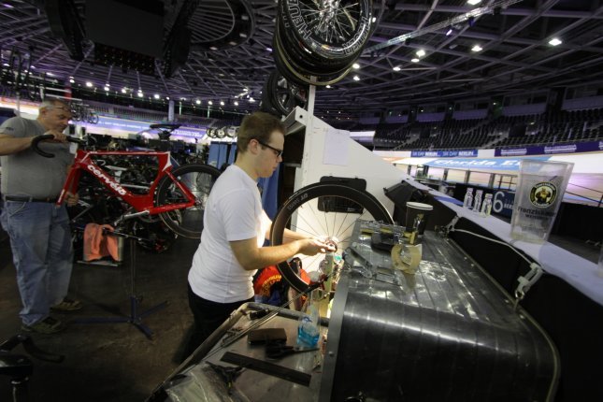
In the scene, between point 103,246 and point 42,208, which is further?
point 103,246

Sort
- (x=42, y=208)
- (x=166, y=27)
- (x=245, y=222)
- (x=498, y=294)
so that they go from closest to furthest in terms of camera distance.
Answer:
1. (x=498, y=294)
2. (x=245, y=222)
3. (x=42, y=208)
4. (x=166, y=27)

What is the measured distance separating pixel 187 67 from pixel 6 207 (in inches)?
762

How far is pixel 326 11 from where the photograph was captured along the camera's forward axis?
2139 millimetres

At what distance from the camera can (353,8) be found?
2268mm

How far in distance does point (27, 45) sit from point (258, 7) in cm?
1623

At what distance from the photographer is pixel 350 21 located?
2250mm

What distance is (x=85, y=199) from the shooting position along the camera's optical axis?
12.6 ft

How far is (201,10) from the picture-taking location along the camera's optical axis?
8727 mm

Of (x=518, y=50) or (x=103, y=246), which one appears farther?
(x=518, y=50)

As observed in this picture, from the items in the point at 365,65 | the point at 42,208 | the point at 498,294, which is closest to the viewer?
the point at 498,294

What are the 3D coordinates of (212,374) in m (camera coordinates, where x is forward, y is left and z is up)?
(0.88, 0.29, -0.57)

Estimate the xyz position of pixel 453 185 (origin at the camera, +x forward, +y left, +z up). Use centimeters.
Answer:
(855, -492, 50)

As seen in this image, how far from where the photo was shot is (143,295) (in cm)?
293

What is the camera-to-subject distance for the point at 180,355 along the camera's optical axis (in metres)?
2.13

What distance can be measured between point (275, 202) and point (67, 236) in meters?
1.97

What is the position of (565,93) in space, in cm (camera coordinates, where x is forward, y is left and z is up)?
(1544, -1535, 623)

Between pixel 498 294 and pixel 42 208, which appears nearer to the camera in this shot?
pixel 498 294

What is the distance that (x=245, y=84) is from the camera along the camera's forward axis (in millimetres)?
21984

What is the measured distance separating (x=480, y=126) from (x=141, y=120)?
33.0m

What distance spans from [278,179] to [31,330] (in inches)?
98.4

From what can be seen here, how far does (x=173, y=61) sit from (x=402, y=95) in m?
18.9

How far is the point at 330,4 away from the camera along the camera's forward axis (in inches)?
83.9
